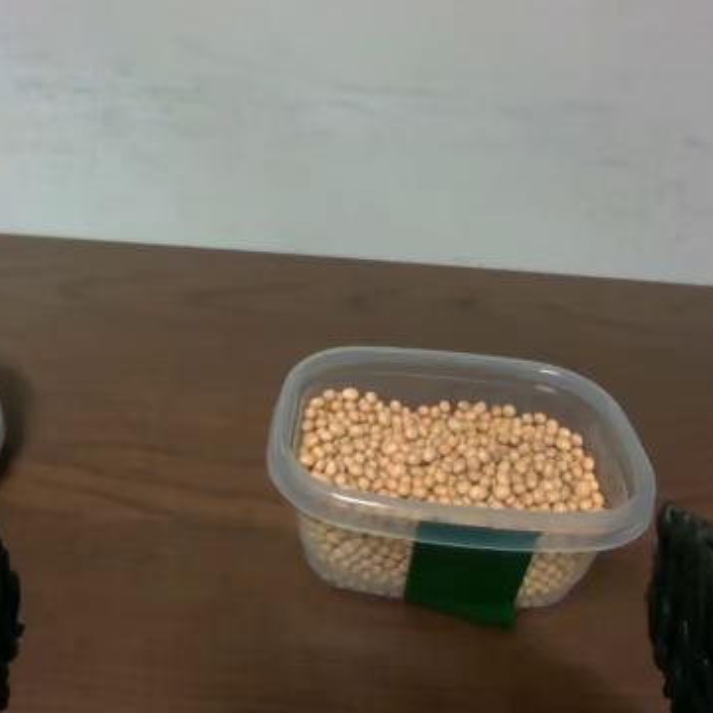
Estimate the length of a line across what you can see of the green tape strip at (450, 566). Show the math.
Physical span ≈ 4.7 cm
Edge pixels: (411, 559), (522, 581)
Span in pixels = √((522 − 411)² + (581 − 559)²) = 113 px
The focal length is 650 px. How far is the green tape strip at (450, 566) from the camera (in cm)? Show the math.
Depth = focal length × physical span / span in pixels = 650 × 4.7 / 113 = 27.0 cm
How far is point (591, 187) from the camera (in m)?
0.574
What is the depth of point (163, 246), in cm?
63.5
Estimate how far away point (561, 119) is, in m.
0.546
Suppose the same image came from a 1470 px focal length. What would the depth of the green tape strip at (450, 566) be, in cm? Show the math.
Depth = focal length × physical span / span in pixels = 1470 × 4.7 / 113 = 61.1 cm
